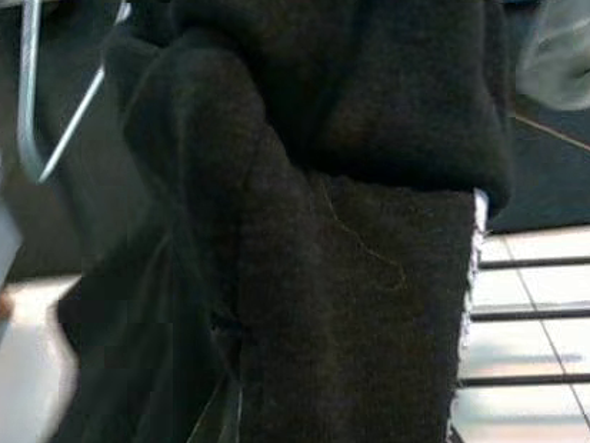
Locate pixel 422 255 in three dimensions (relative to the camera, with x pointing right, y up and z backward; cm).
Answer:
(1.7, -0.4, -7.8)

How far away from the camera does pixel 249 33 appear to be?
7.6 centimetres

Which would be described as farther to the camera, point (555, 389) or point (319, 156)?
point (555, 389)

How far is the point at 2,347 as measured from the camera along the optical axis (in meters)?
0.916

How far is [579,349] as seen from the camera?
36.33 inches

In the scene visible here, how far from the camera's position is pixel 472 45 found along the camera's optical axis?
0.086 metres

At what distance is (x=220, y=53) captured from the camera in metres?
0.075

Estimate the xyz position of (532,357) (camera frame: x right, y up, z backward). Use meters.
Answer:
(0.371, -0.214, -0.911)

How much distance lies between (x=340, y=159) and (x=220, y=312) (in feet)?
0.098

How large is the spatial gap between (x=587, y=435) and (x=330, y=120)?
35.71 inches

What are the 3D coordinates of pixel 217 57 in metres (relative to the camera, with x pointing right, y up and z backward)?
(-0.010, 0.021, -0.074)

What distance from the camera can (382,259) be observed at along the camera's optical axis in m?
0.077

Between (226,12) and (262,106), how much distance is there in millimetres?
13

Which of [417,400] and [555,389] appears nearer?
[417,400]

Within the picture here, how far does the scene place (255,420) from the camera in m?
0.063

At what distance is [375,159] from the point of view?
84 millimetres

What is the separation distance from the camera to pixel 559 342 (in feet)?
3.057

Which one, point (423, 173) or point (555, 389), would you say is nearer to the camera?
point (423, 173)

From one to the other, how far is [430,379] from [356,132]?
0.119ft

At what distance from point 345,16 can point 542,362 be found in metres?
0.939

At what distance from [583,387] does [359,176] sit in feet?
3.078
